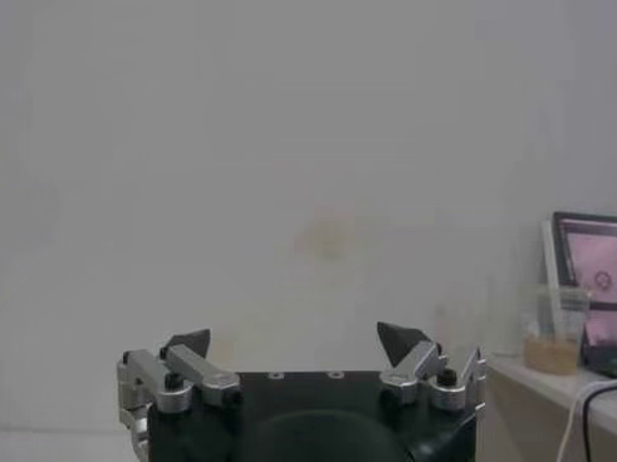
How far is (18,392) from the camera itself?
593mm

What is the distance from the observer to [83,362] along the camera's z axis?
1.986ft

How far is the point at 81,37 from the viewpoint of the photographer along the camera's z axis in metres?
0.593

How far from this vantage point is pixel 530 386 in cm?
57.5

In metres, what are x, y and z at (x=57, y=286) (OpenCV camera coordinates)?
(-0.380, 0.084, 0.600)

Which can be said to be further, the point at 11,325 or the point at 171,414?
the point at 11,325

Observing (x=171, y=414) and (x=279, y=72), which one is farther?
(x=279, y=72)

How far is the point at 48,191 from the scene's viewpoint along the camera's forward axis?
0.599 metres

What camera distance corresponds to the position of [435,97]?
660 millimetres

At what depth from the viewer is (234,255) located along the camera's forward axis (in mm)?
630

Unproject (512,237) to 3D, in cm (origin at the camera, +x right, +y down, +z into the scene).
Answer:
(32.2, 1.1, 68.5)

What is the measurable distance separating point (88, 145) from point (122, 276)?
204mm

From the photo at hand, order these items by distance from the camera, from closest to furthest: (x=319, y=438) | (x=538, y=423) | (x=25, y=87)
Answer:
(x=319, y=438), (x=25, y=87), (x=538, y=423)

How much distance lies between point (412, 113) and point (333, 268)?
0.268 metres

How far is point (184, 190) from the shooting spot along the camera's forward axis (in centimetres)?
61.8

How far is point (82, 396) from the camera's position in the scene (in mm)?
606

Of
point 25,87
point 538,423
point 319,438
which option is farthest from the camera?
point 538,423

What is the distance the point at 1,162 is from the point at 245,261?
1.297 ft

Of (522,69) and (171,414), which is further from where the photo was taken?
(522,69)

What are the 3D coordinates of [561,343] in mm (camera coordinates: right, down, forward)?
(342, 153, 587)

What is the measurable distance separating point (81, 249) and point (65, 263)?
3.1 cm

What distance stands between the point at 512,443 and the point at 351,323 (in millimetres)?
327

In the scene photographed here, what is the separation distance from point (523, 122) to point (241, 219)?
468mm
